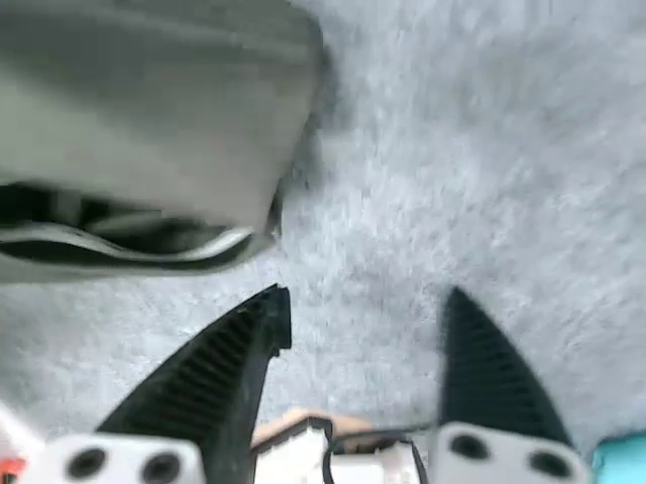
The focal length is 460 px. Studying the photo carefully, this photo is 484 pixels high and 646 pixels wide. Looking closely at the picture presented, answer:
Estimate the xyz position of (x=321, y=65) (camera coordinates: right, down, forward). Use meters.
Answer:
(0.001, -0.051, 0.136)

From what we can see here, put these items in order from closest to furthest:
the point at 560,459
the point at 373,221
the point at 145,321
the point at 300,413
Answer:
the point at 560,459
the point at 373,221
the point at 145,321
the point at 300,413

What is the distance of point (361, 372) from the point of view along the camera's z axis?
236 millimetres

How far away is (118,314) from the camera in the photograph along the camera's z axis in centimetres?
20.9

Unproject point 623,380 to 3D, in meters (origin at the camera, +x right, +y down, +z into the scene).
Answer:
(0.159, 0.075, 0.238)

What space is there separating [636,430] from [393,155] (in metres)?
0.242

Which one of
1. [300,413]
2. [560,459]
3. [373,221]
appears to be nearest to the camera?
[560,459]

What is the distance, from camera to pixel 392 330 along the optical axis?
21.6 centimetres

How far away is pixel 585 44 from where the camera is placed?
13.3cm

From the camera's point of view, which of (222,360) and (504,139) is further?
(504,139)

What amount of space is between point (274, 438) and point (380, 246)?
156mm

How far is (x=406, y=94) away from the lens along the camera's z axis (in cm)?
14.3

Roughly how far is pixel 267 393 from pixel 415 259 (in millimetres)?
118

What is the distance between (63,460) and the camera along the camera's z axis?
0.073 meters

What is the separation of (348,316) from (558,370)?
0.115 metres

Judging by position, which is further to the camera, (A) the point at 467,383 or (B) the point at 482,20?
(B) the point at 482,20

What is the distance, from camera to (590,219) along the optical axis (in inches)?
6.86

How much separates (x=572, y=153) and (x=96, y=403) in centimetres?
26.2

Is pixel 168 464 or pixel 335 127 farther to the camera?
pixel 335 127

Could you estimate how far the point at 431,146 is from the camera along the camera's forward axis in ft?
0.507

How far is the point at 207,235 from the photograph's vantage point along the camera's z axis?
0.181 meters

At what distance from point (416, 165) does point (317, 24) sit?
0.057 meters

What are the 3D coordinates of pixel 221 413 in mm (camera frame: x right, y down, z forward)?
(-18, 34, 88)
